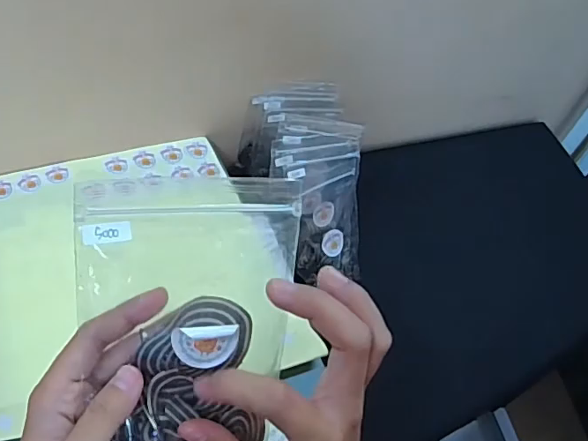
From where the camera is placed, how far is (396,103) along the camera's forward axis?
0.773m

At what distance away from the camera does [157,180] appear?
0.566 m

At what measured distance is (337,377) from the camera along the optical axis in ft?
0.740

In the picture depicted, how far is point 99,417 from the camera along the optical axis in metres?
0.202

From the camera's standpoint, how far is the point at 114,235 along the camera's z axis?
209 millimetres

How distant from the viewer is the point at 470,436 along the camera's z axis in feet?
4.874

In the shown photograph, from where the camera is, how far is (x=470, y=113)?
0.889 metres

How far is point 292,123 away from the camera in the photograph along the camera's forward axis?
0.599 metres

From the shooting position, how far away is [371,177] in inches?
33.00
